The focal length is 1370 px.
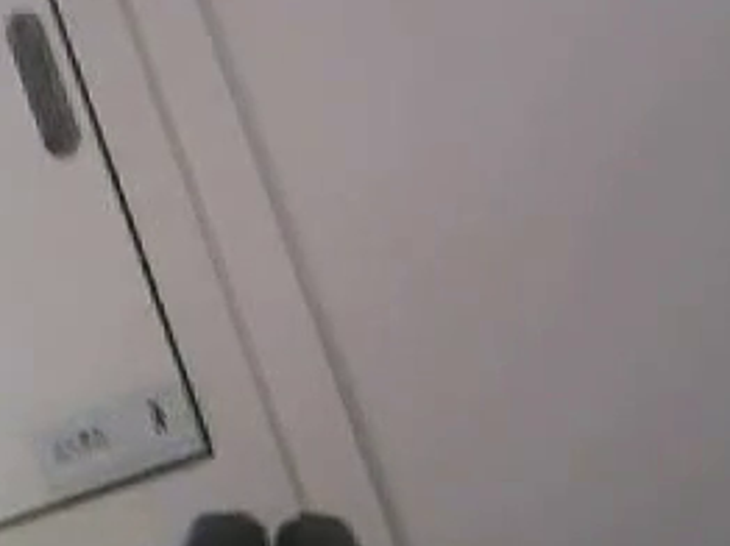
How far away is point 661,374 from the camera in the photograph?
1.09 m

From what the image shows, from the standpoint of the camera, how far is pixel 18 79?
1.03 meters

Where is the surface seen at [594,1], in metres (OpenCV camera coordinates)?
(0.178, -0.212, 1.087)

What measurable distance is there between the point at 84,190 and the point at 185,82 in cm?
11.7

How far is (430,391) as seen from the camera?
1.10 metres

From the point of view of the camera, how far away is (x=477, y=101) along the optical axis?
3.588 feet

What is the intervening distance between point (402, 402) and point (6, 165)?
0.36m

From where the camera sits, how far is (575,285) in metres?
1.10

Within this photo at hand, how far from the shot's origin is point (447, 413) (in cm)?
110.5

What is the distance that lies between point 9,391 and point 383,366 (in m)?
0.29

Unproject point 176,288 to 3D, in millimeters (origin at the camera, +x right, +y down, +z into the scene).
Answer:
(-142, 12, 1030)

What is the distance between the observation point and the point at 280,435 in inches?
40.55

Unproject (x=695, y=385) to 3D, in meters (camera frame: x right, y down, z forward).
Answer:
(0.254, 0.087, 1.094)

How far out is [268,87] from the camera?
1.10 m

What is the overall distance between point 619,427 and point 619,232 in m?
0.15

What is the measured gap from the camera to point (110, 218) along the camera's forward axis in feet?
3.36

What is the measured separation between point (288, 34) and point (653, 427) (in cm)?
42.2

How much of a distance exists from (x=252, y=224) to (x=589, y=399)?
29.9cm
